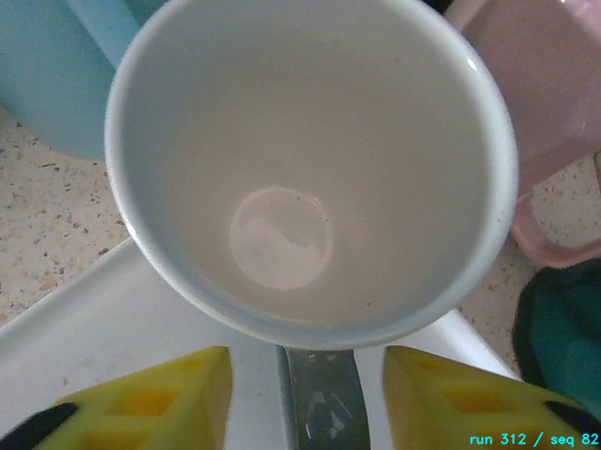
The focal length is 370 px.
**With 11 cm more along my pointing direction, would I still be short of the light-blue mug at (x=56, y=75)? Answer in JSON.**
{"estimate": false}

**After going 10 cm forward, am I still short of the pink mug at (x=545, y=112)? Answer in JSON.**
{"estimate": false}

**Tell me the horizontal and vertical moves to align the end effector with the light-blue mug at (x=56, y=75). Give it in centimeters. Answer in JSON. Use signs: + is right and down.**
{"right_cm": -8.1, "down_cm": -6.5}

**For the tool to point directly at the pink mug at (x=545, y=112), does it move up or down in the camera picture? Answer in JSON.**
{"estimate": "up"}

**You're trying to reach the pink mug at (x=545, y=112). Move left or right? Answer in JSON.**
{"estimate": "right"}

